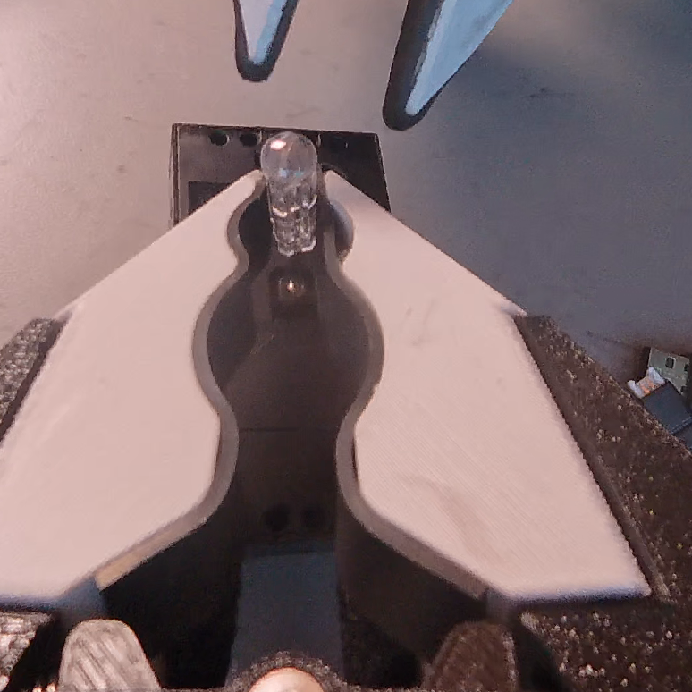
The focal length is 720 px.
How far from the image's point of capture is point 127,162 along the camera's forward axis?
19.9 cm

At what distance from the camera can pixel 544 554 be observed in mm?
72

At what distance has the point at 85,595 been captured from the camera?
0.066m

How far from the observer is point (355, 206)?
0.393ft

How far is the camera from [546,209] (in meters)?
0.231

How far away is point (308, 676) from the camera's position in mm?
61

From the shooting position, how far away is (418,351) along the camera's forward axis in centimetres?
9.3

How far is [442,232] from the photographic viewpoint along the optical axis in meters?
0.217
